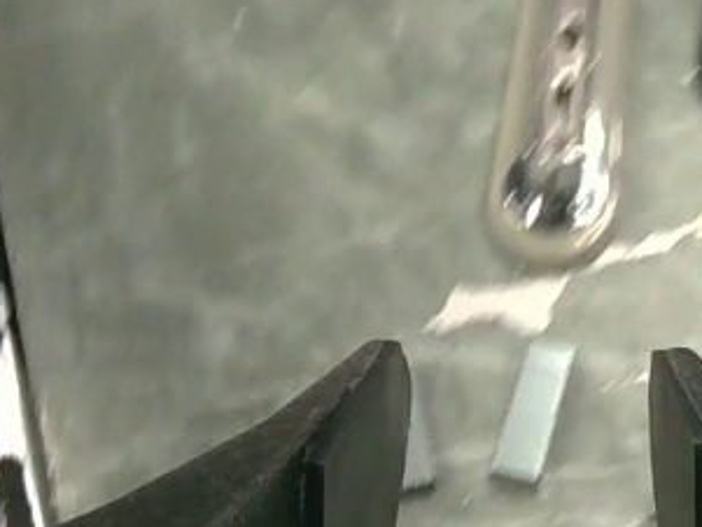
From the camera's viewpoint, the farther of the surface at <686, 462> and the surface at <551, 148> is the surface at <551, 148>.
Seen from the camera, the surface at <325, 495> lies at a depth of 10.2cm.
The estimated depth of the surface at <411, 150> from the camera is 30.4cm.
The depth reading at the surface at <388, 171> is 30.1cm.
